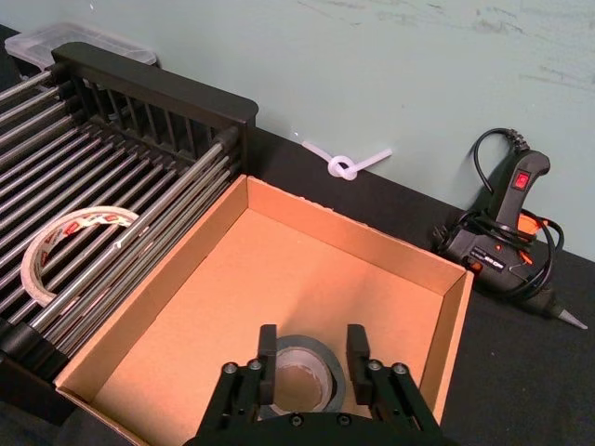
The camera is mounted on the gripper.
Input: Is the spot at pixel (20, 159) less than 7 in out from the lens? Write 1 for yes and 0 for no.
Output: 0
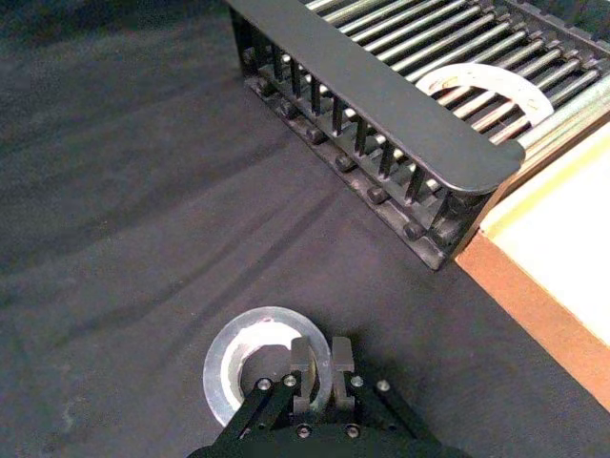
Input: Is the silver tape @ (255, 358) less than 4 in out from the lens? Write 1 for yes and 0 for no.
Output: 0
